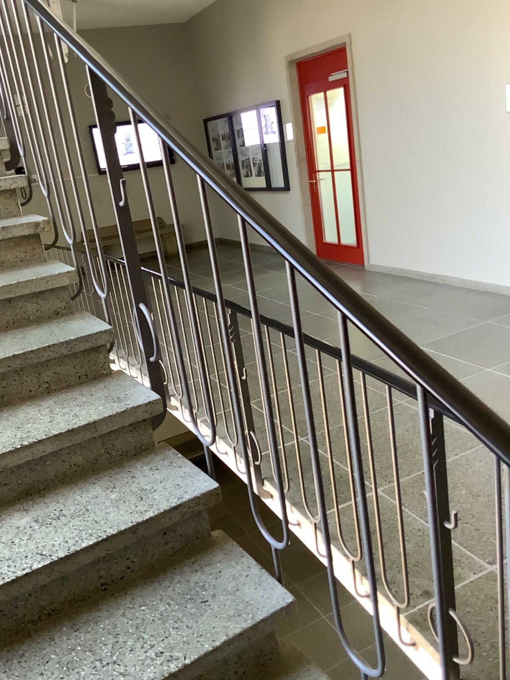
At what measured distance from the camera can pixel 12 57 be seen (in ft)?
7.41

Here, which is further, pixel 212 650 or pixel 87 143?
pixel 87 143

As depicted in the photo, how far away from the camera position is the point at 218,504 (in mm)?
1624

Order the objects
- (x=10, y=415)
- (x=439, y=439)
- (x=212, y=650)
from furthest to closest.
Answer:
(x=10, y=415)
(x=439, y=439)
(x=212, y=650)

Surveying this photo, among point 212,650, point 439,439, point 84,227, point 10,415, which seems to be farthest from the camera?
point 84,227

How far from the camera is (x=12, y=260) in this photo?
238 centimetres

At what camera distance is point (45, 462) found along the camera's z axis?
5.52 ft

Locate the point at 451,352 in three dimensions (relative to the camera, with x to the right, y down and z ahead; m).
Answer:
(1.34, 0.09, 4.31)

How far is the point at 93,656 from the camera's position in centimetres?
132

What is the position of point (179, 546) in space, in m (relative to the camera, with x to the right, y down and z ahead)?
(-0.19, 0.52, 1.61)

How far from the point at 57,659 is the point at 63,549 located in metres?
0.22

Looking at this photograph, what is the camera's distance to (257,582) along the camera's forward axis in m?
1.47

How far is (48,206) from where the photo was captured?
245 cm

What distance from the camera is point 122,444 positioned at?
180 centimetres

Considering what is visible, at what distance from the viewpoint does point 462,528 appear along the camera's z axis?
1651 mm

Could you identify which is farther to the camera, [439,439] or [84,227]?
[84,227]

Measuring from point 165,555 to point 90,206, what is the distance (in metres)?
1.06

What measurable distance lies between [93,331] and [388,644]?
1.54 meters

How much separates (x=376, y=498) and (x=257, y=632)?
753mm

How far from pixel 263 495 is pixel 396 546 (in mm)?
1183

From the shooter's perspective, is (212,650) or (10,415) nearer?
(212,650)

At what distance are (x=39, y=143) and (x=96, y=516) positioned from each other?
1467 millimetres

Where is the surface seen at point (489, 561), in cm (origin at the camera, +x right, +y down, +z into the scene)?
(58, 55, 158)
